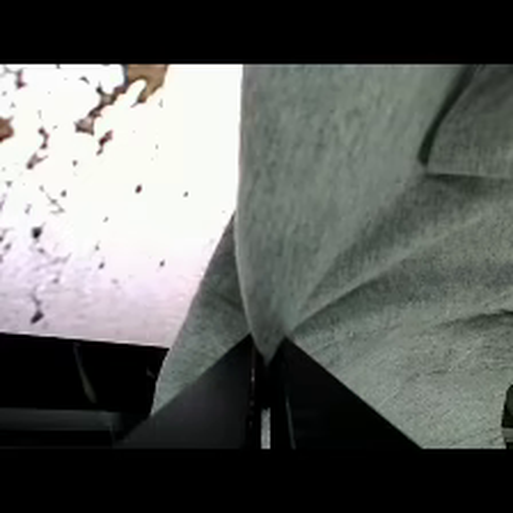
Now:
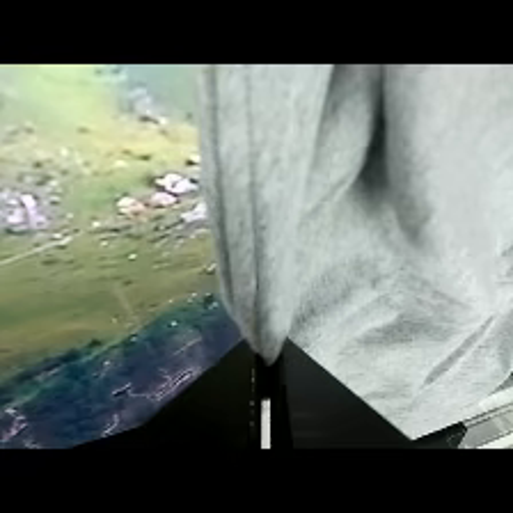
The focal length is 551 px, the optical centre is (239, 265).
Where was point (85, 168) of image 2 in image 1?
out of view
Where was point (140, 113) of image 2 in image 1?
out of view
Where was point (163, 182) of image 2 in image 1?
out of view
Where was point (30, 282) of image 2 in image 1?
out of view
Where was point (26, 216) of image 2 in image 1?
out of view
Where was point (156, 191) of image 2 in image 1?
out of view
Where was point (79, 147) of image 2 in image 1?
out of view
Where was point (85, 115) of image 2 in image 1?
out of view
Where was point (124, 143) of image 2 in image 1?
out of view
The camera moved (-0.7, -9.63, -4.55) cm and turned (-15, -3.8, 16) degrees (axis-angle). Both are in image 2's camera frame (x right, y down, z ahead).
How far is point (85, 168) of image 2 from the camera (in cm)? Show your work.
In image 1: out of view, so can't triangulate
Estimated depth: about 15.6 cm
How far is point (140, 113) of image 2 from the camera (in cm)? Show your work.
In image 1: out of view, so can't triangulate
Estimated depth: about 15.2 cm
